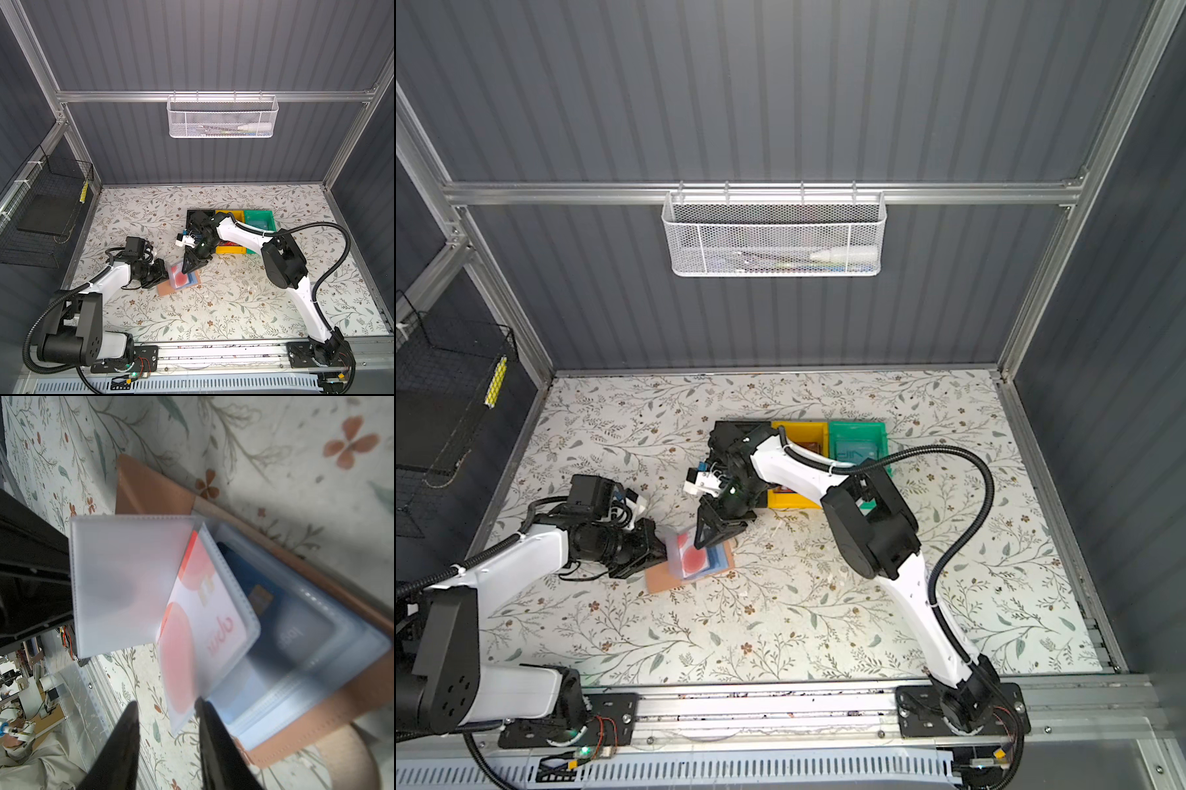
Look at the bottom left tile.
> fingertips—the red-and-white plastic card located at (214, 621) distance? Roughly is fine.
0.04m
